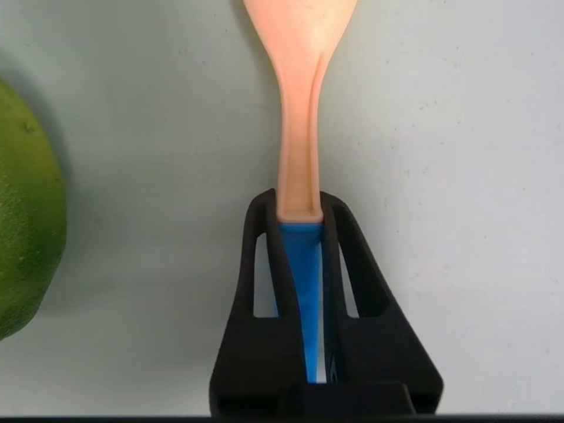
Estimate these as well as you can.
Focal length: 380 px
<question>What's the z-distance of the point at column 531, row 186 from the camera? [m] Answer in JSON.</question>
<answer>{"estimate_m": 0.132}</answer>
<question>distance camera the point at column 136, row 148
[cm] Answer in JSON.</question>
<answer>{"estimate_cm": 12.8}</answer>
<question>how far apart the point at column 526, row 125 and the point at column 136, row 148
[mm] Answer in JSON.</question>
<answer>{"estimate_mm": 132}</answer>
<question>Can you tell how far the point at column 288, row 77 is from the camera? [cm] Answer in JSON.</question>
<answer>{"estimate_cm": 10.9}</answer>
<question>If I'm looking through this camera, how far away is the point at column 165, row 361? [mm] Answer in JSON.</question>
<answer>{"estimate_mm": 137}</answer>
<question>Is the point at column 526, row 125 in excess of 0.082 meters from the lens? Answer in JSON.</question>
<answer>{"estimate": true}</answer>
